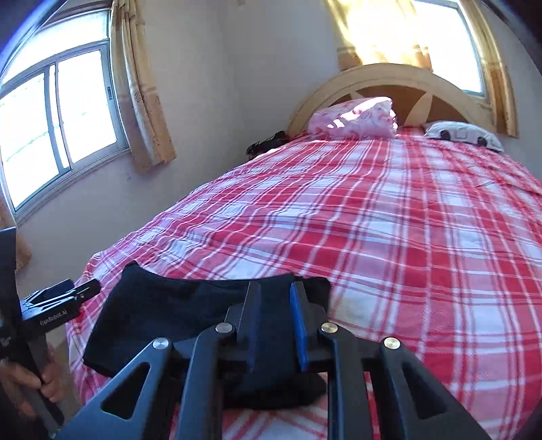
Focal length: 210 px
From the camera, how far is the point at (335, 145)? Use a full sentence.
Along the camera's viewing axis, the point at (335, 145) is 93.7 cm out.
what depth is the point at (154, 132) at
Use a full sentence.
From the look of it, the point at (154, 132) is 105.8 cm from the camera.
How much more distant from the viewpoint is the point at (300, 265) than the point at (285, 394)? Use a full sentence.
The point at (300, 265) is more remote from the camera than the point at (285, 394) by 15.9 cm.
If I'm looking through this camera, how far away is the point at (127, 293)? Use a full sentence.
Measured from the camera, the point at (127, 293) is 22.4 cm away.
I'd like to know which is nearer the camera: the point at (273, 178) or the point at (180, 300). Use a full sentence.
Between the point at (273, 178) and the point at (180, 300), the one more in the foreground is the point at (180, 300).
